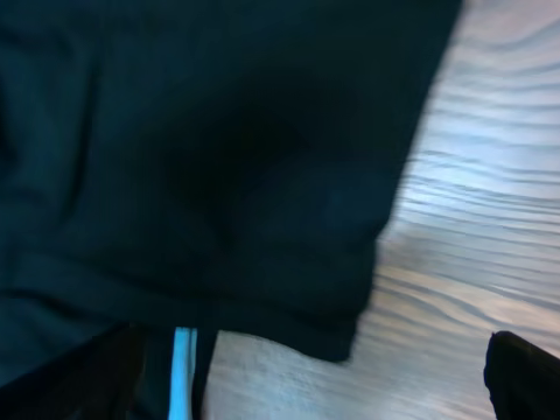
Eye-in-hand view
- Is the gripper going to be short of the blue strip at (184, 368) even after moving 20 mm in the direction it points? True or false?
- true
- I'm the arm. In my wrist camera, how far is the black cloth at (177, 153) above or below where I'm pointing?
- 22 mm up in the tool frame.
- Measured only along the gripper's pointing direction, how far away from the fingertips is the black cloth at (177, 153)?
- Roughly 87 mm.
- is the gripper right of the blue strip at (184, 368)
True or false?
- true
- how far left or right do the fingers have to go to be in line with the black cloth at (177, 153)
- 60 mm to the left, more or less.
